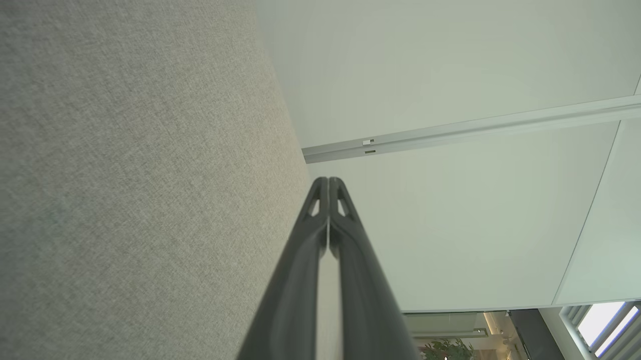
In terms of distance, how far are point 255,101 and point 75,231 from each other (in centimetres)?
22.9

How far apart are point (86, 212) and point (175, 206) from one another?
0.179ft

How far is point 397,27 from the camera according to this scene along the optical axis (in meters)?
0.609

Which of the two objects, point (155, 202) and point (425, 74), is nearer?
point (155, 202)

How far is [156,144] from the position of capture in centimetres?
16.7

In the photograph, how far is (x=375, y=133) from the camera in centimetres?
77.5

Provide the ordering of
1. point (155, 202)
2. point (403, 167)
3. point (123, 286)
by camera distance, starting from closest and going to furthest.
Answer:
point (123, 286) < point (155, 202) < point (403, 167)

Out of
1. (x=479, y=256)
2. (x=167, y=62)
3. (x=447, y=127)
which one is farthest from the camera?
(x=479, y=256)

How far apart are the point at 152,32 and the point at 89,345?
0.203m

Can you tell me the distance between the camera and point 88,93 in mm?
130

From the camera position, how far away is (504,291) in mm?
1122

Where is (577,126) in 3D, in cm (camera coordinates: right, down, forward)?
(73.7, -13.2, 66.7)

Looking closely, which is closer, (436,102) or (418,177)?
(436,102)

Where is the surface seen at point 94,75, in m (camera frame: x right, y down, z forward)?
(-0.130, -0.056, 0.134)

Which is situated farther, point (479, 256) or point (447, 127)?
point (479, 256)

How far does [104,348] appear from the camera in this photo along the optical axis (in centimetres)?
12.7

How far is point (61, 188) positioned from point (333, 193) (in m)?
0.138

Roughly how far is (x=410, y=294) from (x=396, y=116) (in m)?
0.958

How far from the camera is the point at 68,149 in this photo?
120 millimetres

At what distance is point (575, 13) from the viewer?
0.523m

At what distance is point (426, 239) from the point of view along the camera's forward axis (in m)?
1.004

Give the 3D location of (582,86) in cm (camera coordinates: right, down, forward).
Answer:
(69.1, -22.6, 60.7)

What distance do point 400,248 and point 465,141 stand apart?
21.00 inches
